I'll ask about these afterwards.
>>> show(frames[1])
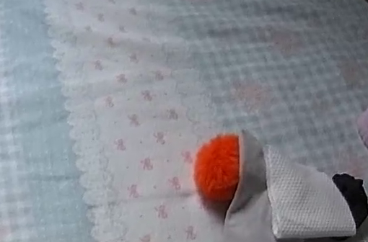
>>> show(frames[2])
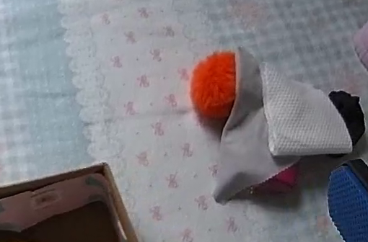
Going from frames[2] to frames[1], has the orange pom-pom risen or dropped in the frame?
Dropped.

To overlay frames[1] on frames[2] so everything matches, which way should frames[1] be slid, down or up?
Up.

